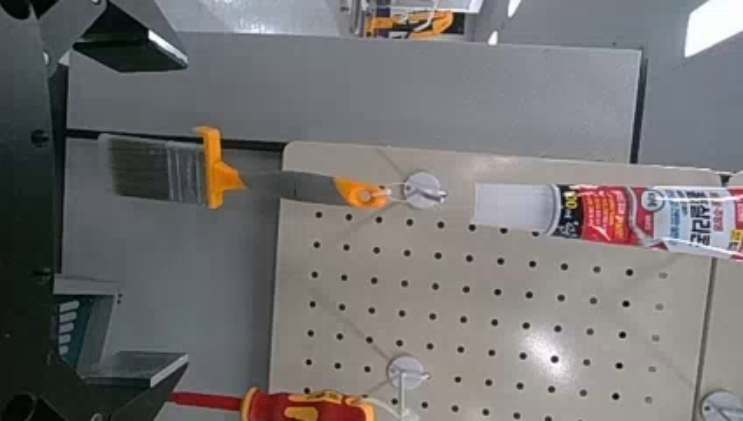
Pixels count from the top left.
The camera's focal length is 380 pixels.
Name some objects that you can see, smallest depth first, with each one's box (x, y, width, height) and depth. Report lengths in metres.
1. sealant tube: [471, 182, 272, 78]; 0.224 m
2. metal pegboard hook: [386, 172, 63, 37]; 0.346 m
3. white pegboard: [270, 142, 448, 279]; 0.351 m
4. metal pegboard hook: [387, 356, 44, 65]; 0.358 m

